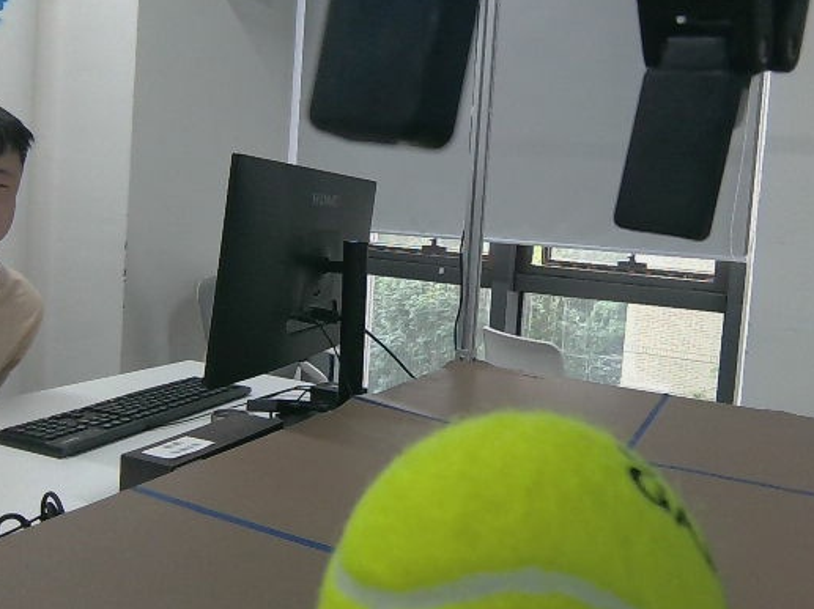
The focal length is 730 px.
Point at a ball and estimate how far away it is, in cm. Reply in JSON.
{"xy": [517, 521], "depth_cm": 13.3}
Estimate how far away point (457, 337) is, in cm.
142.4
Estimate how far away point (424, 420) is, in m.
1.00
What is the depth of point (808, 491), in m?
0.84
